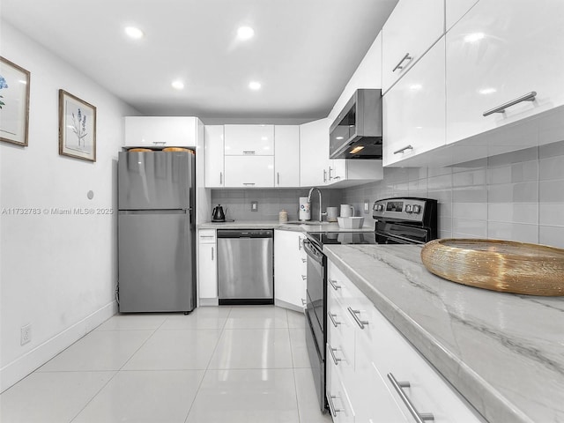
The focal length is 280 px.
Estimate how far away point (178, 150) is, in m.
3.104
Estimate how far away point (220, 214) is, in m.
3.543
